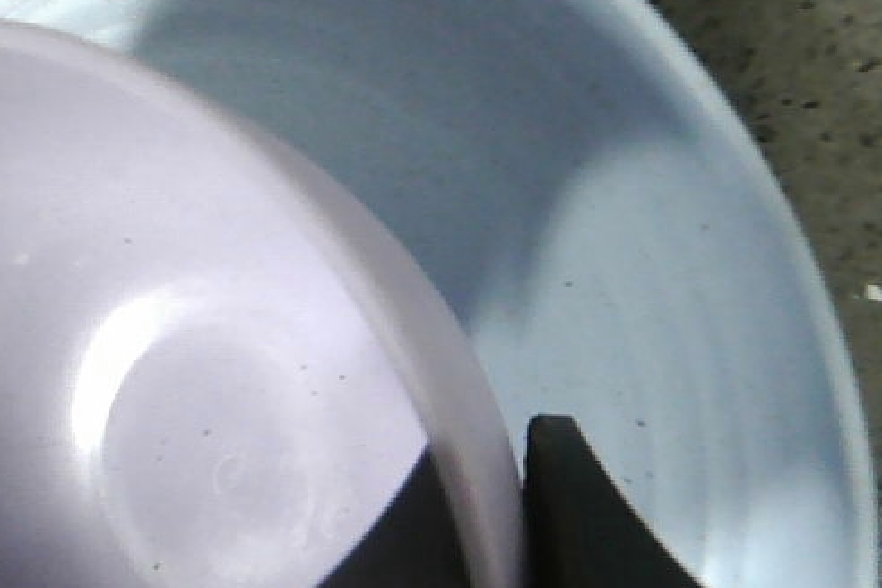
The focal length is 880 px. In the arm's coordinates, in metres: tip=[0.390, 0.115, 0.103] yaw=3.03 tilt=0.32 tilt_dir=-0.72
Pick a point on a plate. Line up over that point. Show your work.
Plate: at (391, 11)
Where the gripper would land: (554, 410)
Offset right in the picture ≈ -0.030 m
Offset up in the picture ≈ 0.065 m
Picture right, in the arm's axes = (cos(yaw), sin(yaw)) = (cos(3.03), sin(3.03)) = (-0.994, 0.111)
Picture up, in the arm's axes = (-sin(yaw), cos(yaw)) = (-0.111, -0.994)
Move = offset right · picture right + offset up · picture up = -0.030 · (-0.994, 0.111) + 0.065 · (-0.111, -0.994) = (0.023, -0.068) m
Goal = tip + move = (0.390, 0.115) + (0.023, -0.068) = (0.413, 0.047) m
Distance to move = √(0.023² + (-0.068)²) = 0.072 m
Lined up before the move (within 0.02 m)? 0.072 ≥ 0.02, so no
